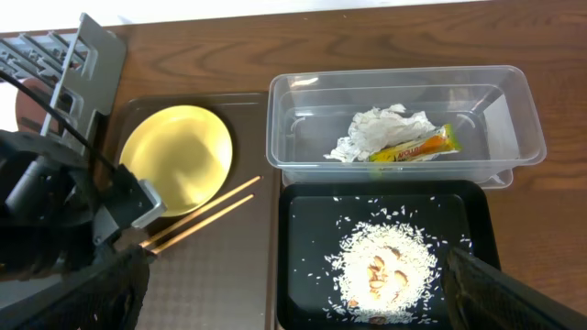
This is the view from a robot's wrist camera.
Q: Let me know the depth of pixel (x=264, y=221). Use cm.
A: 43.5 cm
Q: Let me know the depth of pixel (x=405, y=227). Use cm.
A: 41.0 cm
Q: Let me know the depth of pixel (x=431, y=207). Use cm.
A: 41.6 cm
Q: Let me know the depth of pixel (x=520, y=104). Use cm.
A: 36.3 cm
